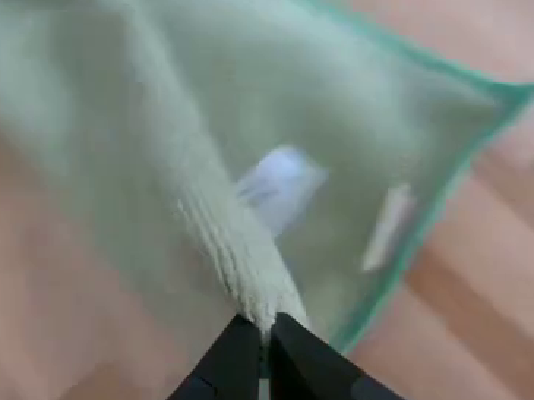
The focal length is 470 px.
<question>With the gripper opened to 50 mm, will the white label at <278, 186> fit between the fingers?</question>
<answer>Yes</answer>
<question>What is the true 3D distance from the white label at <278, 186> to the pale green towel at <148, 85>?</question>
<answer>Around 70 mm</answer>
